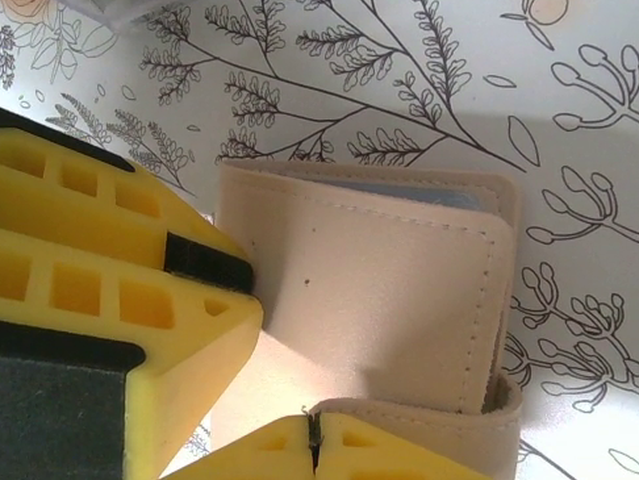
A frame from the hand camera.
Query: What distance is there between pixel <83, 229> and the holder at <368, 286>? Use a full sentence.
Result: The 3D distance between pixel <83, 229> and the holder at <368, 286> comes to 5.7 cm.
Query: Can you see whether pixel <171, 87> or the holder at <368, 286> is farther from the camera? Use a full sentence.
Result: Measured from the camera, the farther of pixel <171, 87> and the holder at <368, 286> is pixel <171, 87>.
Query: How far is it from pixel <45, 87> over to pixel <171, 87>? Use a full sentence.
Result: The real-world distance between pixel <45, 87> and pixel <171, 87> is approximately 6.3 cm.
Query: How far from the camera would you say pixel <566, 384> is? Use a full sentence.
Result: Seen from the camera, pixel <566, 384> lies at a depth of 11.0 cm.
Query: At what distance from the camera does pixel <45, 87> appear? Use a full sentence.
Result: From the viewpoint of this photo, pixel <45, 87> is 18.2 cm away.
Query: So how far is pixel <566, 384> from pixel <468, 67>? Use a full sentence.
Result: Measured in 3D, the distance from pixel <566, 384> to pixel <468, 67> is 7.1 cm.
Query: How far does the camera sit from pixel <554, 122>? Use a full sentence.
Result: The range from the camera to pixel <554, 122> is 10.3 cm.
Query: Kindly provide the distance between pixel <554, 122> and pixel <548, 76>. Use a full sentence.
Result: Taking depth into account, pixel <554, 122> and pixel <548, 76> are 0.9 cm apart.
